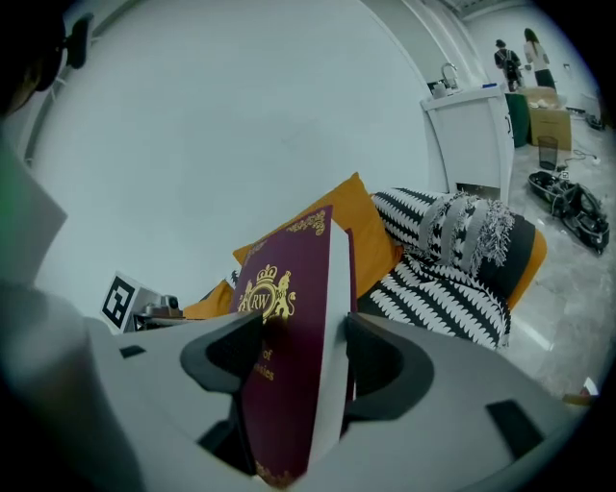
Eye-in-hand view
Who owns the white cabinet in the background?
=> The photo can't show who owns the cabinet, so I can't tell.
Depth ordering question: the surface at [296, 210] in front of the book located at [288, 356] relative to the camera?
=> Nope.
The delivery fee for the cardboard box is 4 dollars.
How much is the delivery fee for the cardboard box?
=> The delivery fee is 4 dollars.
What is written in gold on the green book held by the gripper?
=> The book is actually maroon, not green, and its gold emblem has the letters RW.
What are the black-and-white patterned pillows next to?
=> They are next to the orange pillows.
